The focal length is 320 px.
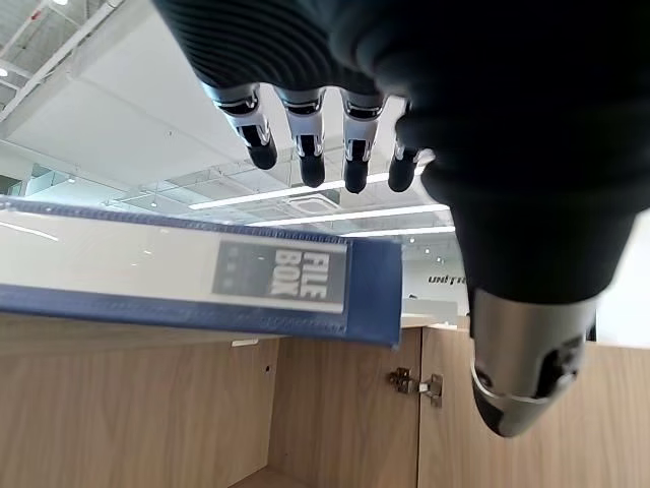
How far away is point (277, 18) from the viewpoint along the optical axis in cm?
6.9

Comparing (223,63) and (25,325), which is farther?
(25,325)

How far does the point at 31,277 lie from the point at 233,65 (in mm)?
106

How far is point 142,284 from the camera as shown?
0.393 feet

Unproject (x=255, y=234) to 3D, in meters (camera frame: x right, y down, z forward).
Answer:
(-0.031, -0.012, 0.129)

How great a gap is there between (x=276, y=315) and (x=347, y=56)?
0.282 ft

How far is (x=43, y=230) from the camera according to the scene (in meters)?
0.119

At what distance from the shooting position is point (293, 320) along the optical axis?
0.389 ft

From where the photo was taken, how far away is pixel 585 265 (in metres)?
0.063

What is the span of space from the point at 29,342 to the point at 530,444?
615mm

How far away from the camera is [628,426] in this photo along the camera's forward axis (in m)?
0.443

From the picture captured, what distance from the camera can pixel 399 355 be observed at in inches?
22.67

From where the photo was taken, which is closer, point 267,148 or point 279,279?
point 279,279

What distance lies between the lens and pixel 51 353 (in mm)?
124

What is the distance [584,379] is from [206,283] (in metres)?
0.585

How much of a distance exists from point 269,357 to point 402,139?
0.696m

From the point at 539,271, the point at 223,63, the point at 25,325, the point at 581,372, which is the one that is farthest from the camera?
the point at 581,372

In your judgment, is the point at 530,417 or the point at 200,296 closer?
the point at 530,417

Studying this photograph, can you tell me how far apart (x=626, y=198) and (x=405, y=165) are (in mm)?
108

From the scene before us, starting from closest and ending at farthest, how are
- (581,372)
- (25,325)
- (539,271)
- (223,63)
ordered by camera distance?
(539,271) < (223,63) < (25,325) < (581,372)

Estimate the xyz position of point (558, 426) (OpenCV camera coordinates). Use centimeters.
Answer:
(34.7, 24.7, 47.8)

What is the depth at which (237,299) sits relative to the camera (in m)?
0.120

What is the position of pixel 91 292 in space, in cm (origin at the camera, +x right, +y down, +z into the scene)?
(-8.9, 1.0, 11.7)
